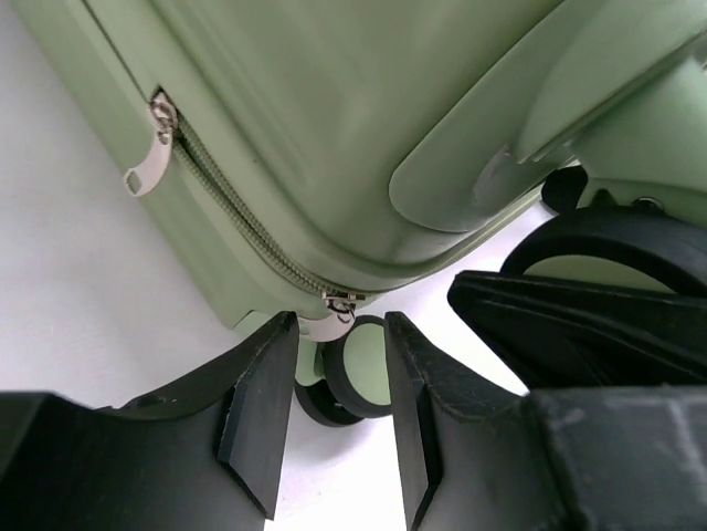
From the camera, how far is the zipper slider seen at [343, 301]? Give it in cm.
approximately 14.5 cm
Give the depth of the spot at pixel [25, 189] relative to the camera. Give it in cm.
approximately 22.7 cm
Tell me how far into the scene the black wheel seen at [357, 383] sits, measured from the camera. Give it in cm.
approximately 22.2 cm
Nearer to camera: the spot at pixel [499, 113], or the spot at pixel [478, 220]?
the spot at pixel [499, 113]
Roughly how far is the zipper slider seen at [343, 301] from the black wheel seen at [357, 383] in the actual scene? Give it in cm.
approximately 9.0 cm
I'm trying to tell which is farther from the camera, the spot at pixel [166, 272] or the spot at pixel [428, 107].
the spot at pixel [166, 272]
